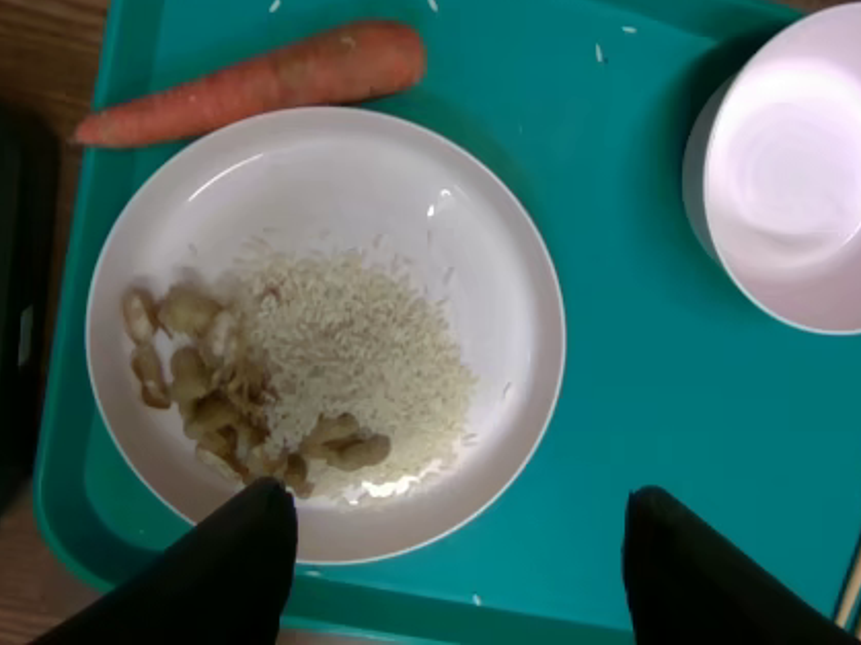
Ignoring the half of the frame that the white bowl near column 845, row 155 is missing from, which half remains to look at, right or left?
Right.
After flipping this image so left swaps with right, is the white bowl near column 845, row 155 on the right or left?
Left.
